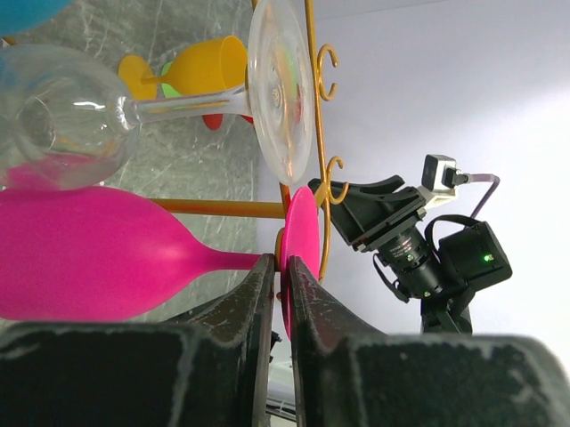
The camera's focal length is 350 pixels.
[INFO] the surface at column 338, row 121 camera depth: 0.87 meters
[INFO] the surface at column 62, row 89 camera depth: 0.15 meters
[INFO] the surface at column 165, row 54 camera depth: 0.56 meters
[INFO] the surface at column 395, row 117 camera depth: 0.82 meters
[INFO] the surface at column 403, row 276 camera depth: 0.44 meters
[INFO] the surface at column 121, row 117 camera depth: 0.16 meters
